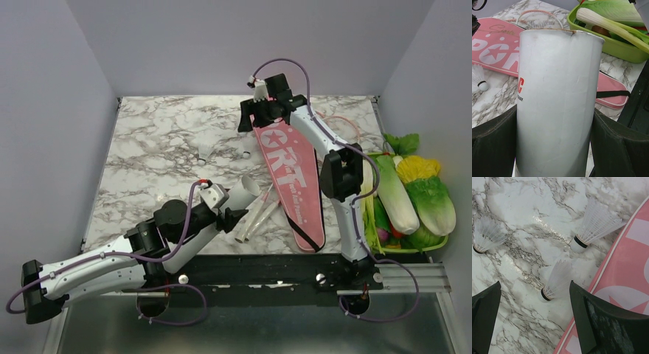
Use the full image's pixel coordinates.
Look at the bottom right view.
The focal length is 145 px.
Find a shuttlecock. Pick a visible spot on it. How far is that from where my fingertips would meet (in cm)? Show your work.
Where the fingertips would meet: pixel (535, 285), depth ≈ 14.9 cm
Shuttlecock: pixel (555, 281), depth ≈ 26.2 cm
Ahead = object depth − fingertip depth = 26.2 − 14.9 = 11.3 cm
Right of the fingertips ≈ 3.3 cm
Down from the fingertips ≈ 0.7 cm
Total distance = √(ahead² + right² + down²) = √(11.3² + 3.3² + 0.7²) = 11.8 cm
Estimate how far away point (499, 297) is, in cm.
14.0
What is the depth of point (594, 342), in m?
0.081
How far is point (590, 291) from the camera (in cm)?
21.6
